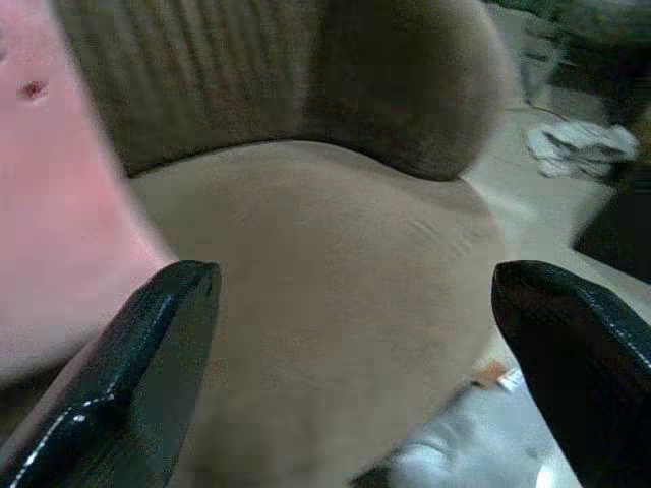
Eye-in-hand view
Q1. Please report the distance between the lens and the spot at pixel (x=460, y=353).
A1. 51.4 cm

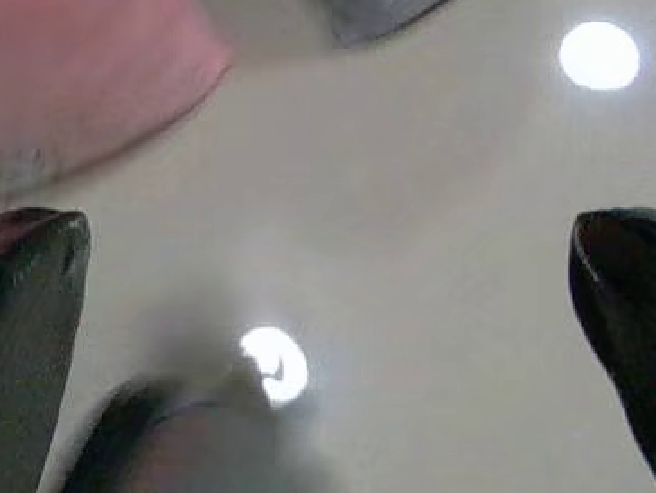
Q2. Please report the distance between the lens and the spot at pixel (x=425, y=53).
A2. 61.5 cm

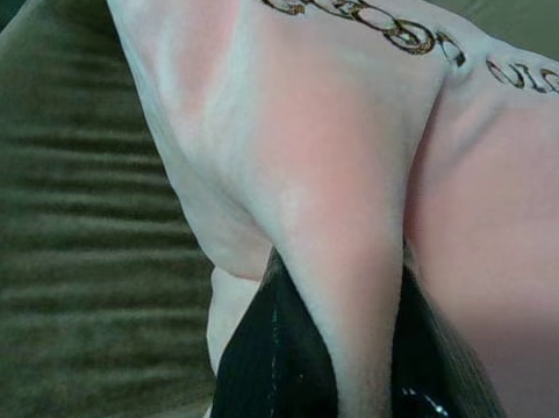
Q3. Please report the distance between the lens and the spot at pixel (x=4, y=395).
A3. 39.7 cm

